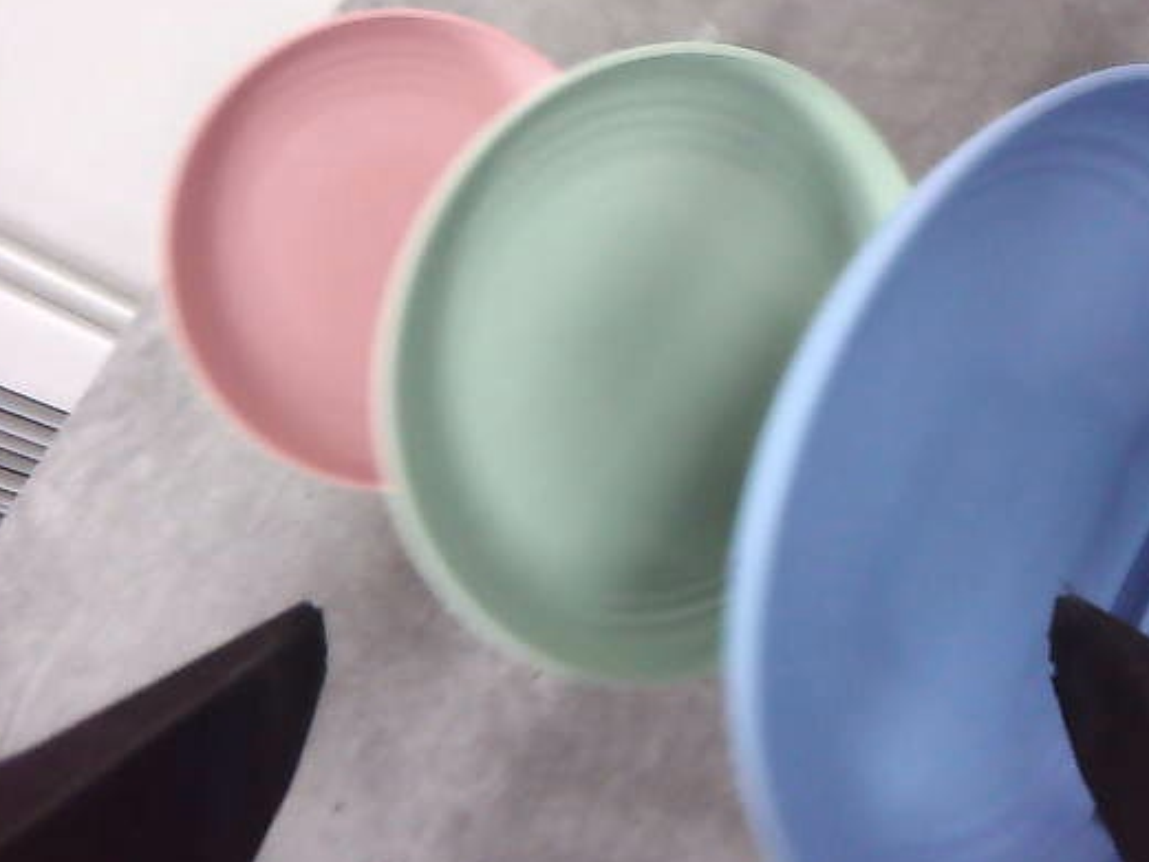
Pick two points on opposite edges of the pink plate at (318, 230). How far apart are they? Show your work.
Actual size ≈ 18.0 cm
Opposite edges: (237, 420), (414, 9)
Size in the image = √((414 − 237)² + (420 − 9)²) = 447 px
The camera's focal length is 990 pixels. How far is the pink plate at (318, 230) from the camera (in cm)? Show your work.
Depth = focal length × actual size ÷ size in the image = 990 × 18.0 ÷ 447 = 39.9 cm
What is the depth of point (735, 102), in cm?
30.9
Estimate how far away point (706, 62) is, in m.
0.29
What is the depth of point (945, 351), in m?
0.20
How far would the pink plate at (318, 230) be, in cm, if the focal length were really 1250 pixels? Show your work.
Depth = focal length × actual size ÷ size in the image = 1250 × 18.0 ÷ 447 = 50.3 cm
